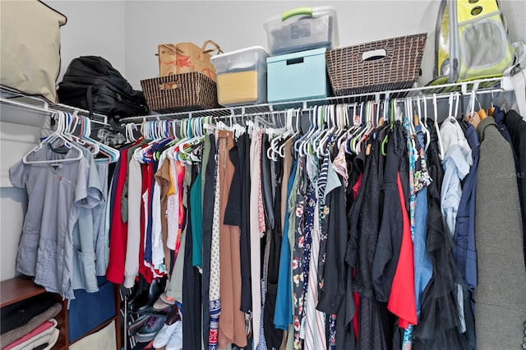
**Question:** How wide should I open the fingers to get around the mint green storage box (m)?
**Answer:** 0.244 m

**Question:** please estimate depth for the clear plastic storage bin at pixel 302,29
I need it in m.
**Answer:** 1.194 m

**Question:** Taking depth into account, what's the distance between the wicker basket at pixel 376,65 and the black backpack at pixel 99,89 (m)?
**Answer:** 1.230 m

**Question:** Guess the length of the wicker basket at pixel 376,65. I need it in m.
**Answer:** 0.353 m

